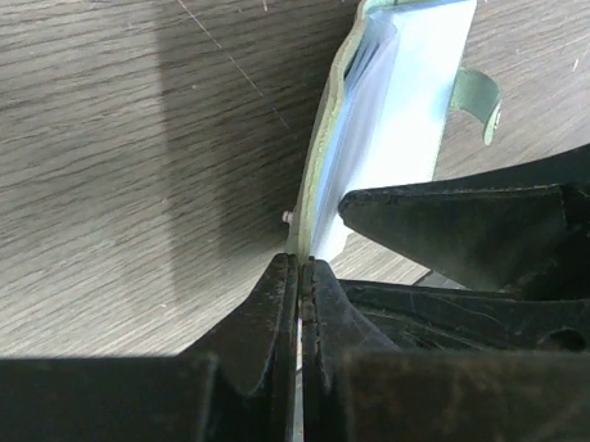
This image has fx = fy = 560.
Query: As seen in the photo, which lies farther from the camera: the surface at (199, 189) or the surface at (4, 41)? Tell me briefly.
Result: The surface at (199, 189) is more distant.
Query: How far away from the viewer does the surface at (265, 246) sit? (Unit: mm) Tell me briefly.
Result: Maybe 214 mm.
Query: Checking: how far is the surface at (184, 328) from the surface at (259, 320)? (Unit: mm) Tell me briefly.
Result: They're about 114 mm apart.
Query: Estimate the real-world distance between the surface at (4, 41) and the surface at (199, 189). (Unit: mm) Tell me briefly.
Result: Best guess: 73 mm.
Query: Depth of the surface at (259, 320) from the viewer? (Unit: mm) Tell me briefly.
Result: Around 95 mm.
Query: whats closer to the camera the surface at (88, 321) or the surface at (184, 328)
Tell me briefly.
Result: The surface at (88, 321) is closer.
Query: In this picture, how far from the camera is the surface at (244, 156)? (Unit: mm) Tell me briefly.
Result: 186 mm.
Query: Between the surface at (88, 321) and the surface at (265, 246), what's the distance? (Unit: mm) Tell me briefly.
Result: About 71 mm apart.
